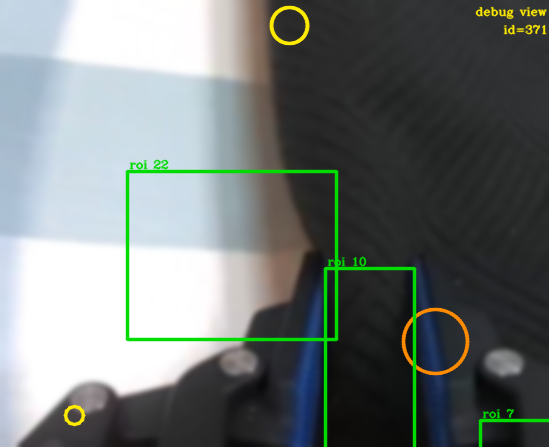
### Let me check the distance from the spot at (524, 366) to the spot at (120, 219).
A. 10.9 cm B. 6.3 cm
A. 10.9 cm

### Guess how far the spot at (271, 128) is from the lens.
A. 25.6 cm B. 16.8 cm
B. 16.8 cm

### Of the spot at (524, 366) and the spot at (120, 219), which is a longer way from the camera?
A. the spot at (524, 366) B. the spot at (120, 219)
B. the spot at (120, 219)

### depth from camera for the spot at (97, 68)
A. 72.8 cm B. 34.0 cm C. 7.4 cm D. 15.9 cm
D. 15.9 cm

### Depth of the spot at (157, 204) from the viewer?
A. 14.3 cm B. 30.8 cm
A. 14.3 cm

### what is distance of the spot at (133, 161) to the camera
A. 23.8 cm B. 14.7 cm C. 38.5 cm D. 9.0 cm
B. 14.7 cm

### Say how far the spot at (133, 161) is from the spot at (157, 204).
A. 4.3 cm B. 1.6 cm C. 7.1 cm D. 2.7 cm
B. 1.6 cm

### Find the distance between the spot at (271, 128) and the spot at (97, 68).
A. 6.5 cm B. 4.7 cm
A. 6.5 cm

